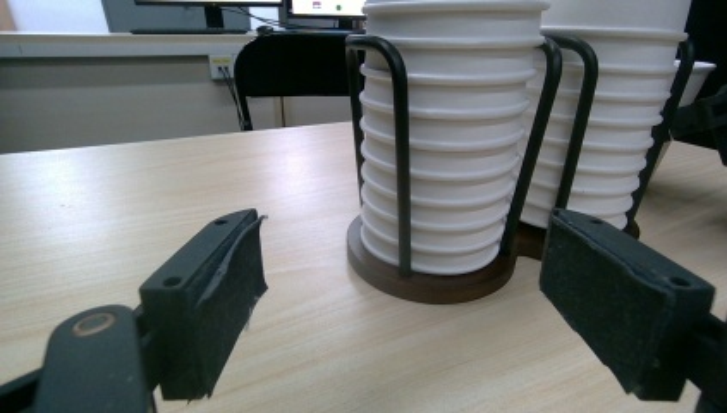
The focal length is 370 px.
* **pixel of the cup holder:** (430, 279)
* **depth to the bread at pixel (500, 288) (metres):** can't see any bread
